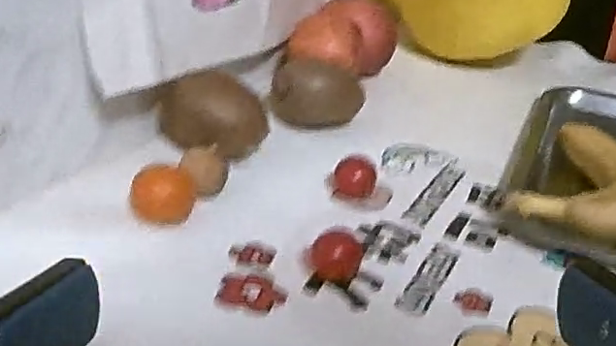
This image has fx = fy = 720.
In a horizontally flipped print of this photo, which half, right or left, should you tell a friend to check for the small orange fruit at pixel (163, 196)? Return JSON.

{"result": "right"}

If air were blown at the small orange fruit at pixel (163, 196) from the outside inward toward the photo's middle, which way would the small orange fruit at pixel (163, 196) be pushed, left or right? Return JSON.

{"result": "right"}

